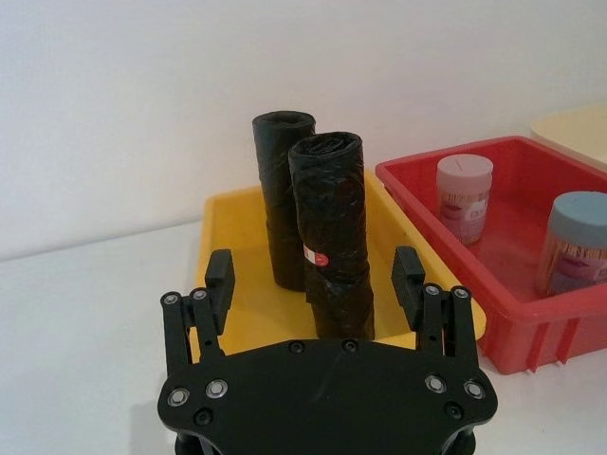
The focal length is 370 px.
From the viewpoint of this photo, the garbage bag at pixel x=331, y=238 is 244 mm away.
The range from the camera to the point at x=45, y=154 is 394 mm.
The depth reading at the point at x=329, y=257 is 252 mm.
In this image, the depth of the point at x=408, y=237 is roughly 314 mm.
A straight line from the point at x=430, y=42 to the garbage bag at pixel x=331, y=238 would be 344 mm long.
